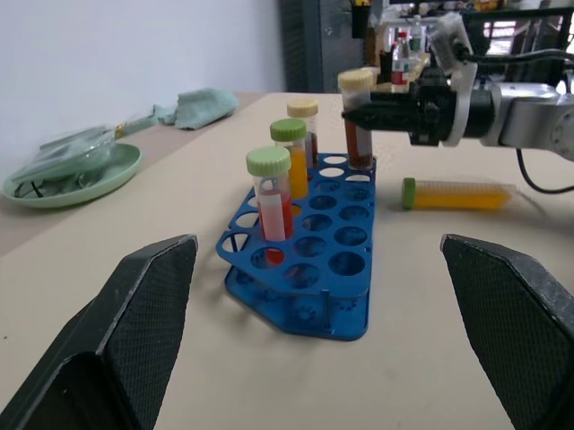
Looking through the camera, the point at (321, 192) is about 358mm away.
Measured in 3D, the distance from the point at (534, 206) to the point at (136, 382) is 432mm.
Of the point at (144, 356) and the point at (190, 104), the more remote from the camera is the point at (190, 104).
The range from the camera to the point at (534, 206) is 379mm.
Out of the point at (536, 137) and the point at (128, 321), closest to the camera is the point at (128, 321).
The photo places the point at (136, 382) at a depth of 65mm.
